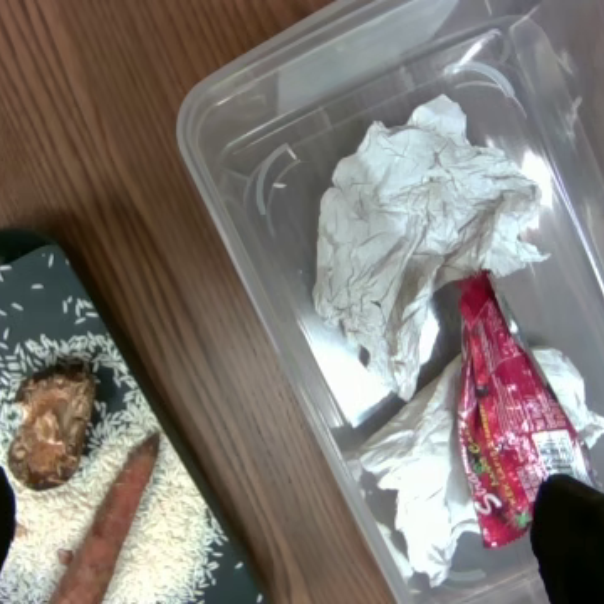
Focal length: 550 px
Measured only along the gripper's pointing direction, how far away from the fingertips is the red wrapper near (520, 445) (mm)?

Around 142 mm forward.

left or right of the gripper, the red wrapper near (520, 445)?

My answer: right.

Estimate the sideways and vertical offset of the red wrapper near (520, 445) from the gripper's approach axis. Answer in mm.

Go 123 mm right and 111 mm down.

